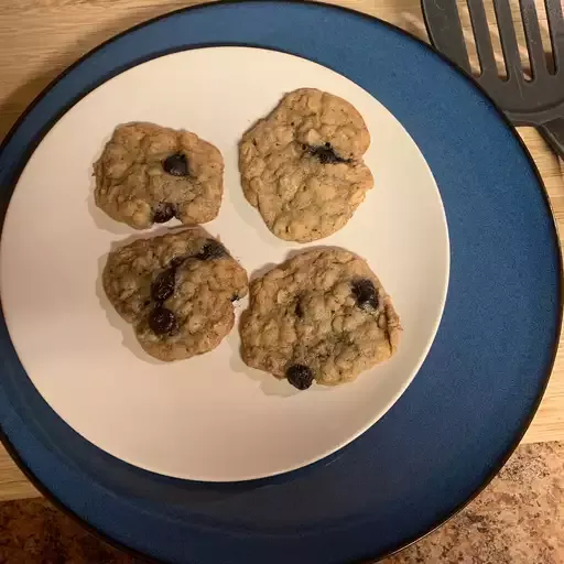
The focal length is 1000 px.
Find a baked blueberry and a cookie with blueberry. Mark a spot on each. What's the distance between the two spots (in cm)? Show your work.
Baked blueberry: pixel (326, 154), depth ≈ 44.6 cm
Cookie with blueberry: pixel (318, 320), depth ≈ 44.1 cm
Difference in the image plane ≈ 7.4 cm
Depth difference = 44.6 - 44.1 = 0.5 cm
Distance = √(difference in the image plane² + depth difference²) = √(7.4² + 0.5²) = 7.4 cm
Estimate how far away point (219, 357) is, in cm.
44.0
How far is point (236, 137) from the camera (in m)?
0.45
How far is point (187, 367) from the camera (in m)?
0.44
